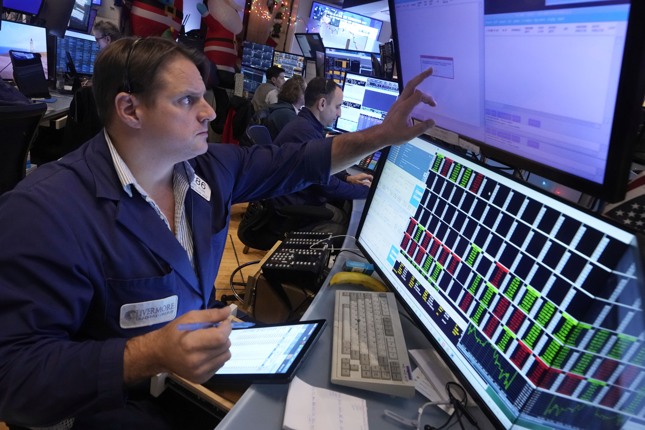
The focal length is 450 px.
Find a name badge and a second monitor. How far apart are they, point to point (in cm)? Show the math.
Name badge: pixel (147, 313), depth ≈ 95.8 cm
Second monitor: pixel (365, 102), depth ≈ 263.9 cm
Offset in the image plane ≈ 106.6 cm
Depth offset = 263.9 − 95.8 = 168.1 cm
Distance = √(offset in the image plane² + depth offset²) = √(106.6² + 168.1²) = 199.1 cm
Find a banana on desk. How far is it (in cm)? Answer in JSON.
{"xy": [358, 280], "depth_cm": 118.5}
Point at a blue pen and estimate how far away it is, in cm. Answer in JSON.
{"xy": [211, 325], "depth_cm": 81.4}
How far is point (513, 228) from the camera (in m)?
0.76
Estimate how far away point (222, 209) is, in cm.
124.6
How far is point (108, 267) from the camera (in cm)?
91.1
